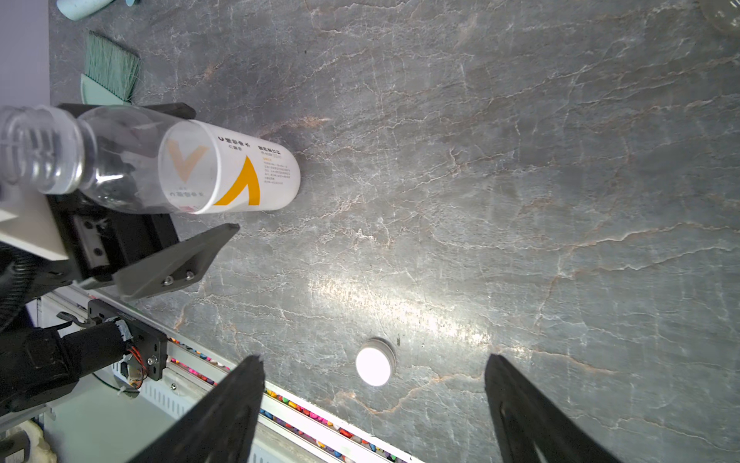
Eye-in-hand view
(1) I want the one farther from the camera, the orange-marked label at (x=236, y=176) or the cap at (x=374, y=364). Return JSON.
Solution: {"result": "cap"}
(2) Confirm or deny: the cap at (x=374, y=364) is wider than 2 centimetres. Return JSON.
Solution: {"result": true}
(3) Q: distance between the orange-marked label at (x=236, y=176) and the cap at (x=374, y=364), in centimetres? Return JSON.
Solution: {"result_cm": 20.4}
